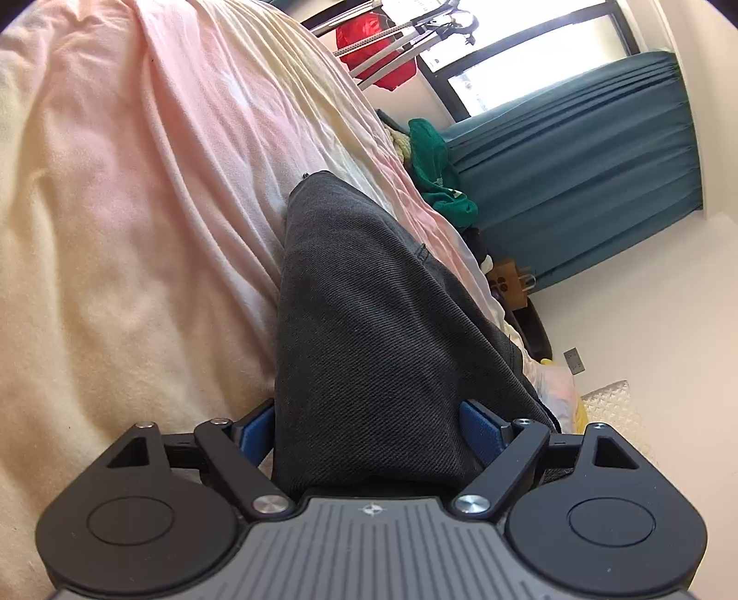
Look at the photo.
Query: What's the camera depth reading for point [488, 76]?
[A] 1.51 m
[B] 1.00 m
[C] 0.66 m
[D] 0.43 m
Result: A
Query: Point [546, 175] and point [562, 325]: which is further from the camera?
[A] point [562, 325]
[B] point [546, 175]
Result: A
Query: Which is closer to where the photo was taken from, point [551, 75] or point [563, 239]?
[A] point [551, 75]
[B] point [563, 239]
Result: A
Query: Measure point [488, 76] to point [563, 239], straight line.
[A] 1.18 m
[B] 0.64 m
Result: A
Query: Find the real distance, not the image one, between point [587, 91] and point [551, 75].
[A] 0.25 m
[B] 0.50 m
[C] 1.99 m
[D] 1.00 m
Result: A
